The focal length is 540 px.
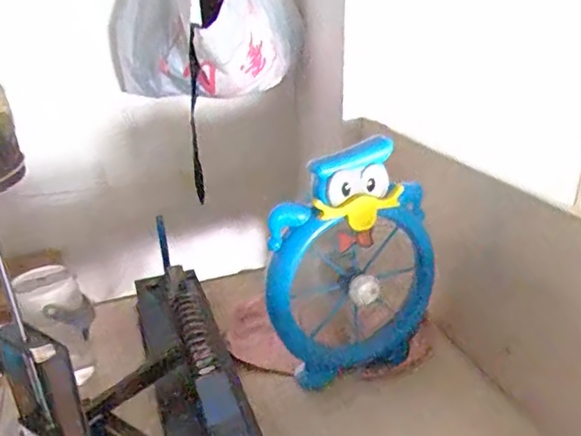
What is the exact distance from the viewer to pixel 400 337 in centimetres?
75.5

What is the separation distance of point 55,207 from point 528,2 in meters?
1.179

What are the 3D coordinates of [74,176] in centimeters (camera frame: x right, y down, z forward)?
(-49.8, -9.6, 125.0)

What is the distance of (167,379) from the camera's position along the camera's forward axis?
645 mm

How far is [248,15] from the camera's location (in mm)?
915

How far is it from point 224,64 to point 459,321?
1.860ft

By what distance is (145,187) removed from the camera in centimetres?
134.8

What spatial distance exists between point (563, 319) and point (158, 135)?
942 mm

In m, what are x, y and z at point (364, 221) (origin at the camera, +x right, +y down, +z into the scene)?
(0.091, 0.004, 0.666)

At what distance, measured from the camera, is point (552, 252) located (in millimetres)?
679

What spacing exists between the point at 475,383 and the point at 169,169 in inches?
34.27

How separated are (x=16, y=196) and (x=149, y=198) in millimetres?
302

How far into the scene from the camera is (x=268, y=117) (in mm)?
1233

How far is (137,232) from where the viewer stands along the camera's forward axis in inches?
55.94

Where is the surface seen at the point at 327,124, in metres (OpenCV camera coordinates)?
(0.092, -0.229, 1.334)

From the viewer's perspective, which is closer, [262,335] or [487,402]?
[487,402]

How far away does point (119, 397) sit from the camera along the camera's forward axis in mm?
629

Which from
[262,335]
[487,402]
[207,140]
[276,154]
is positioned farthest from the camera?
[276,154]

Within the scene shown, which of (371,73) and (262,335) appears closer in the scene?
(262,335)

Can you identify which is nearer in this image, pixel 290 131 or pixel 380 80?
pixel 380 80

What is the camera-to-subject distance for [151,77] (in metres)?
1.015

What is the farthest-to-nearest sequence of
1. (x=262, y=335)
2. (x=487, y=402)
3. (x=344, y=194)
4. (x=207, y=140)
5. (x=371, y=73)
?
(x=207, y=140)
(x=371, y=73)
(x=262, y=335)
(x=487, y=402)
(x=344, y=194)

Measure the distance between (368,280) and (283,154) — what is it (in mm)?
762
